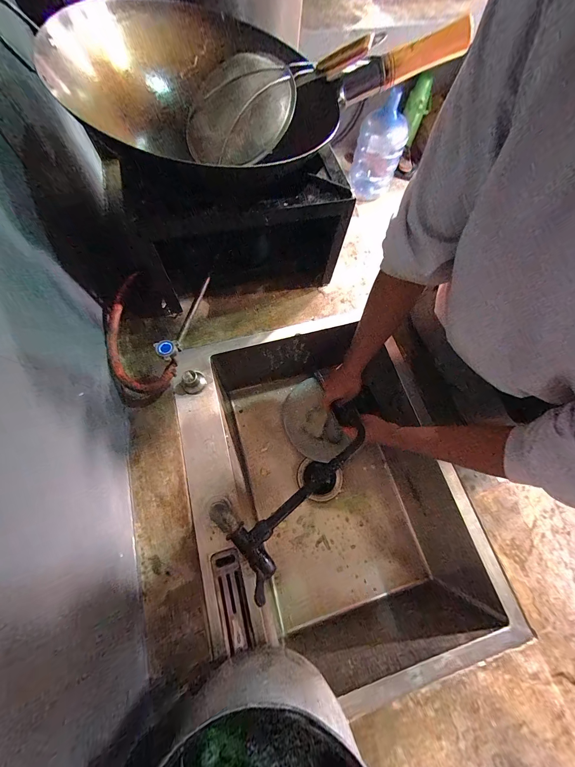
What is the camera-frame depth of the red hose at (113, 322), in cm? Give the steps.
Opposite edges: (118, 290), (160, 396)
Physical size across the view ≈ 21.4 cm
Size in the image = √((160 - 118)² + (396 - 290)²) = 114 px
Focal length ≈ 280 px
Depth = focal length · physical size / size in the image = 280 · 21.4 / 114 = 52.6 cm
